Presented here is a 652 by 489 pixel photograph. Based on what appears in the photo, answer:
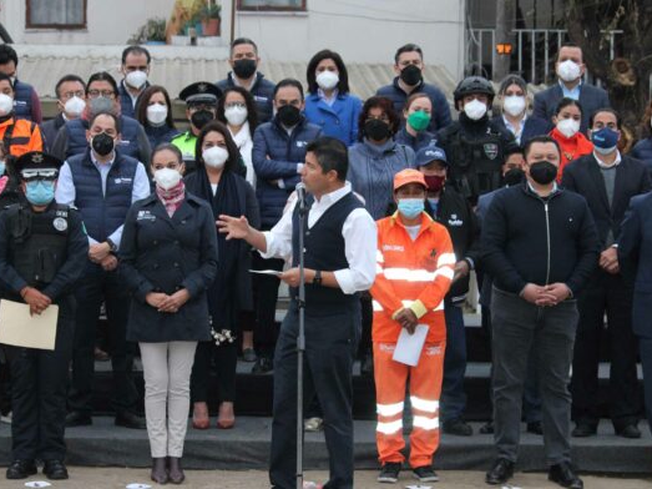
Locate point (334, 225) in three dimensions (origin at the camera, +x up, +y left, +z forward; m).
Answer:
(0.12, -0.05, 9.29)

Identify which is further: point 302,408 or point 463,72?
point 463,72

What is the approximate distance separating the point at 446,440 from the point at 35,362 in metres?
2.91

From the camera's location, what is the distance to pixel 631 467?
10.7 metres

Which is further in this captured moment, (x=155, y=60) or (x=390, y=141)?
(x=155, y=60)

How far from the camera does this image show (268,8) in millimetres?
18498

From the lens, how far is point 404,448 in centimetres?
1045

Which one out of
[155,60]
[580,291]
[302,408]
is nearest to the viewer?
[302,408]

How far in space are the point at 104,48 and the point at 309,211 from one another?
32.3 ft

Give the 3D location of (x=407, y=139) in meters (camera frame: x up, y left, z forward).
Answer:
(0.83, -0.64, 12.11)

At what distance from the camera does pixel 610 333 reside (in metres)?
11.1

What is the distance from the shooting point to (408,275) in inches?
407

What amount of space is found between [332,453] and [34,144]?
156 inches

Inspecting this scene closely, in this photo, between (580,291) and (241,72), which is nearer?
(580,291)

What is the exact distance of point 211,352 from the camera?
1124cm

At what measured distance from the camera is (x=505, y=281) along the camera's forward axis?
1021cm

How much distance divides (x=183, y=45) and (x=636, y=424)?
9253mm

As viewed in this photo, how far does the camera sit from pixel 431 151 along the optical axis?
10964 mm

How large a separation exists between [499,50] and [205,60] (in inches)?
142

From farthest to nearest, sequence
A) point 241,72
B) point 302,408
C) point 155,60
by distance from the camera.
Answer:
point 155,60 → point 241,72 → point 302,408

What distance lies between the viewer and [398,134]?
12.2 m

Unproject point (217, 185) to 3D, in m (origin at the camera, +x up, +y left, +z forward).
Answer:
(0.43, 0.80, 11.22)

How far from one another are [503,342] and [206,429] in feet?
7.39
